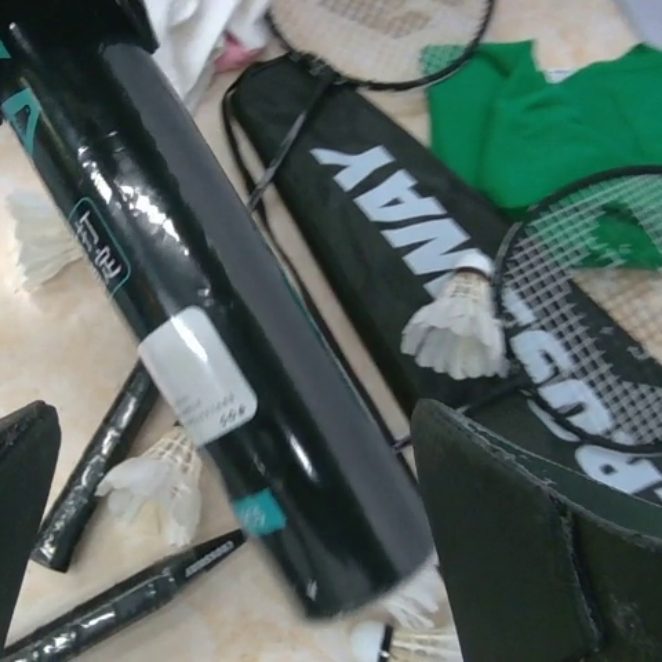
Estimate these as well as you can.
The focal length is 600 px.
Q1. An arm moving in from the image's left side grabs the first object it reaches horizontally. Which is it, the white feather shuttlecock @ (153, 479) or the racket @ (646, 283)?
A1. the white feather shuttlecock

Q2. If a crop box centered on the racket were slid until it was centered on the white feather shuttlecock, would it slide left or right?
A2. left

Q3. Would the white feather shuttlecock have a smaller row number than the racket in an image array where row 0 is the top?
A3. no

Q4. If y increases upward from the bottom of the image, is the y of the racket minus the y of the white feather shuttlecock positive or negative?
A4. positive

